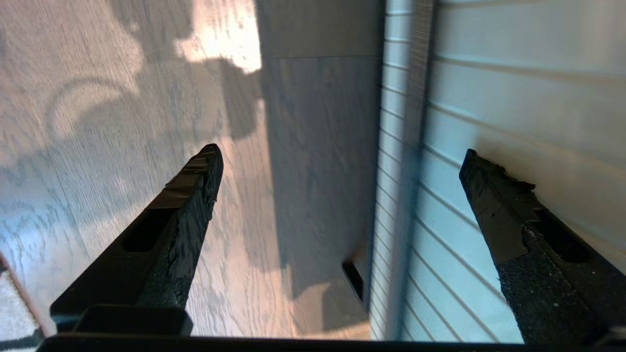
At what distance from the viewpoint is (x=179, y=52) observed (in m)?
0.34

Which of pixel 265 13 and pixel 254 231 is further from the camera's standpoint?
pixel 254 231

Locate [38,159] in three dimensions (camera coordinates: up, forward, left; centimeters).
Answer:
(2.0, 34.9, 31.0)

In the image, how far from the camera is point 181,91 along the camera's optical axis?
35.8 centimetres

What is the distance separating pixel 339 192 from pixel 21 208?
0.39 metres

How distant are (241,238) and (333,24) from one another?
1.018 feet

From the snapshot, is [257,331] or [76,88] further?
[257,331]

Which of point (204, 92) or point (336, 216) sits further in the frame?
point (336, 216)

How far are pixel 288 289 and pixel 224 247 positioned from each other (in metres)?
0.14

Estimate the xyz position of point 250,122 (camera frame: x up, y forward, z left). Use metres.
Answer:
(0.067, 0.391, 0.081)

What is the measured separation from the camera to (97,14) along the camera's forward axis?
0.31 m

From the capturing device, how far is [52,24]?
1.001 feet

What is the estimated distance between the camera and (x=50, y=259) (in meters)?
0.40

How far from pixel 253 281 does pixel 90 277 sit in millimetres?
452

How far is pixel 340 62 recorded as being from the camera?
390 millimetres

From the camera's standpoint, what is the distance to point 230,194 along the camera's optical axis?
0.42m

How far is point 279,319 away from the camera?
0.54m

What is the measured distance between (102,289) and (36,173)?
15.67 inches

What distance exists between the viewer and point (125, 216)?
399 mm

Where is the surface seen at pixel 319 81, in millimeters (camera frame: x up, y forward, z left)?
(119, 392, -6)

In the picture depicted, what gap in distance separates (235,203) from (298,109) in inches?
5.99
